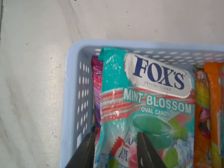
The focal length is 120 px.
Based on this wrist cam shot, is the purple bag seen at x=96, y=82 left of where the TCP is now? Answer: yes
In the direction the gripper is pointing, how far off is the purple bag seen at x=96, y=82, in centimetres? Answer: 6.3 centimetres ahead.
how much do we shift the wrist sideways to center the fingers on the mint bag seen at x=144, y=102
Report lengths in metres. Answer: Roughly 0.029 metres to the right for the mint bag seen at x=144, y=102.
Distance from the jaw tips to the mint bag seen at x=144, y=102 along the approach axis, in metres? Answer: Approximately 0.038 metres.
